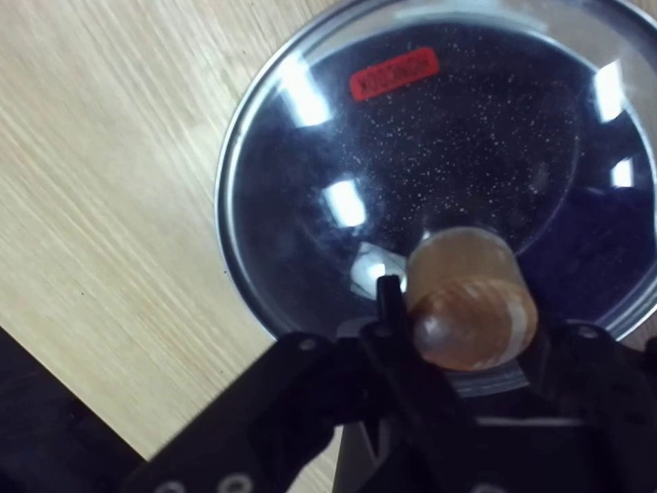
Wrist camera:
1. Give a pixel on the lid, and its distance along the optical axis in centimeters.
477,137, 17.2 centimeters
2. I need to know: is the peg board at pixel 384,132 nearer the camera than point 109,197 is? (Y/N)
The camera can't see the peg board from here.
